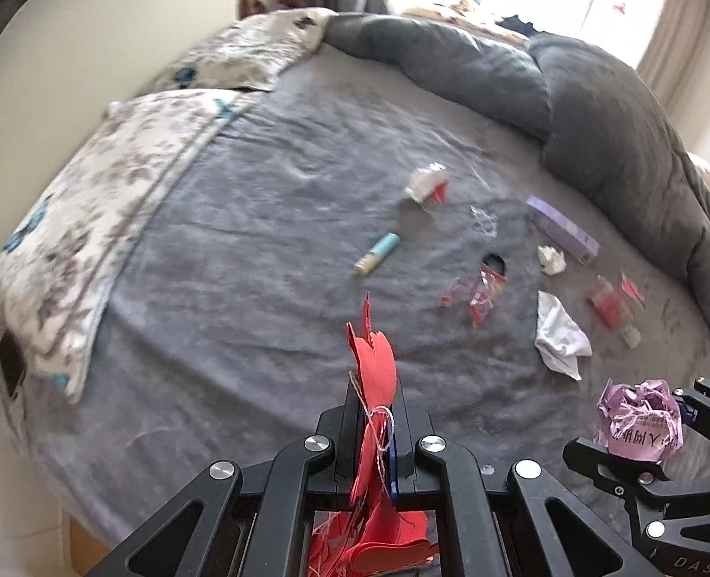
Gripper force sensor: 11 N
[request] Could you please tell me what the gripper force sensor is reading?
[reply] The gripper force sensor reads 11 N.
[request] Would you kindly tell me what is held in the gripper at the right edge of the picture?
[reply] A crumpled pinkish-purple wrapper
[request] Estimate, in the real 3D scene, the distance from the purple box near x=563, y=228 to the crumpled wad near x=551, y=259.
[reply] 70 millimeters
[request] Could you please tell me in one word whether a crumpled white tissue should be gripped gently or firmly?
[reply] Gently
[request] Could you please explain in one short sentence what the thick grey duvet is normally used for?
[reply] It is normally used to keep someone warm in bed.
